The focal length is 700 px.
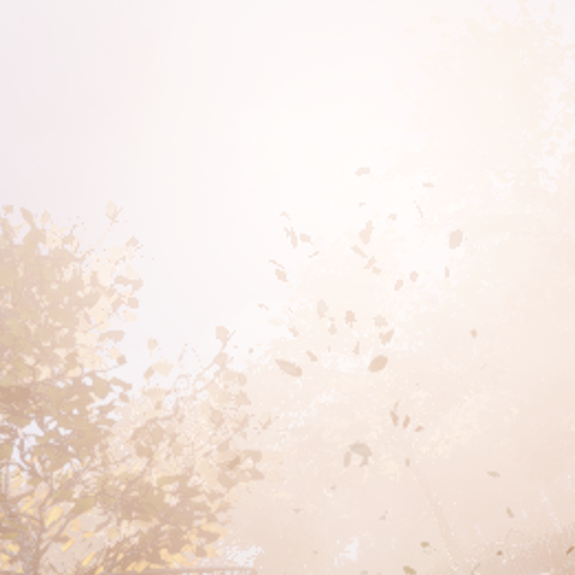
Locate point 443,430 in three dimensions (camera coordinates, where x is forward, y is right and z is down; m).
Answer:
(55.57, 12.91, 11.84)

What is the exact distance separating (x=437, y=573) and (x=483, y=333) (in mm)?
17495

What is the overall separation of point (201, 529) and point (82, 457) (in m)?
6.78

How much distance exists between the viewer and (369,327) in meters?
56.6

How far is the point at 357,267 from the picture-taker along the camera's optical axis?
54676 mm

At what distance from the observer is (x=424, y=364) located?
151 feet

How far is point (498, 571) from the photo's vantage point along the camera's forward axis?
3458 cm

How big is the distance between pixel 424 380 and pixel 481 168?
2210 cm

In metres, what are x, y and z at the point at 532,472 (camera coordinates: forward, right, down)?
(53.74, 19.94, 15.00)

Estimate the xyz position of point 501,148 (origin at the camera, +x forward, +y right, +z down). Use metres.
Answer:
(61.50, 18.13, -10.85)

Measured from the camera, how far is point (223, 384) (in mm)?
23709

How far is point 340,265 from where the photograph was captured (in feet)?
183

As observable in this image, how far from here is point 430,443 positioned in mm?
57671

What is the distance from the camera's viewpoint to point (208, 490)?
2363 cm

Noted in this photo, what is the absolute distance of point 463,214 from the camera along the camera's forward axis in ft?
175
